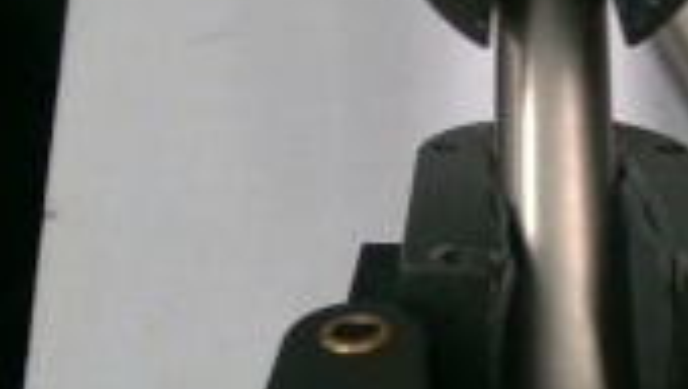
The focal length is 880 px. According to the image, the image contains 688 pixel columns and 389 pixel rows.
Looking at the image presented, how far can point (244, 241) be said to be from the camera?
0.163 m

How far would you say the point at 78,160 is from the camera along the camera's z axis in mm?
175

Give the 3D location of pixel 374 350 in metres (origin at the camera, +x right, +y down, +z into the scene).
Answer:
(0.002, 0.012, 0.067)

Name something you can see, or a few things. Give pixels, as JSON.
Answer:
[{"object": "steel handle", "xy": [556, 79]}]

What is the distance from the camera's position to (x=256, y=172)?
166 millimetres

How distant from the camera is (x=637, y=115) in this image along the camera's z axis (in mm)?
154

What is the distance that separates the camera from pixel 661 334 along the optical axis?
0.074m

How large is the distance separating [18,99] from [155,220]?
0.099 meters

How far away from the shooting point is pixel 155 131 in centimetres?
17.3

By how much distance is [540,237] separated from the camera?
3.32 inches

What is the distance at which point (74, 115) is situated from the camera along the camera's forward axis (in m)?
0.177

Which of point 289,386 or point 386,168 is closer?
point 289,386

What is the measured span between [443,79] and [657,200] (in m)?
0.087

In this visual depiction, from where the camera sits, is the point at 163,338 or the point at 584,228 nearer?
the point at 584,228

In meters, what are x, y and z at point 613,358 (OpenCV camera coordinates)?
(0.025, 0.015, 0.080)

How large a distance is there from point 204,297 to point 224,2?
0.059 m
